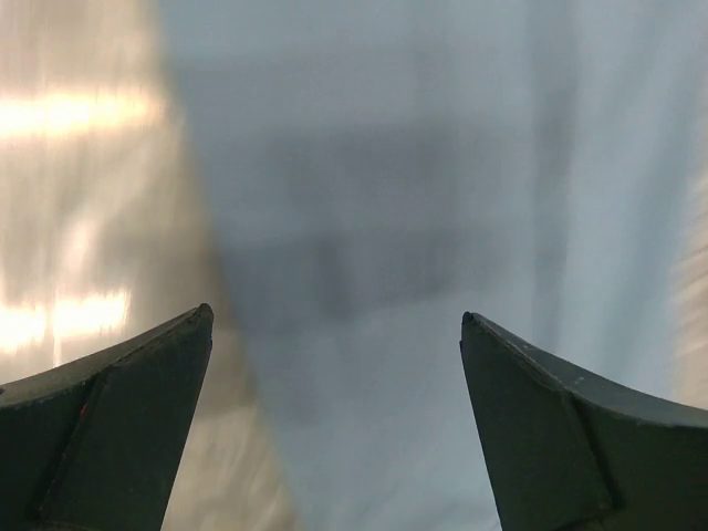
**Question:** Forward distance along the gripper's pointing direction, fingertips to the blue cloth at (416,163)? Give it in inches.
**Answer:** 3.4

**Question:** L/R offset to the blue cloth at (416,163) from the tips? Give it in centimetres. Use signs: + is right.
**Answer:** 3.5

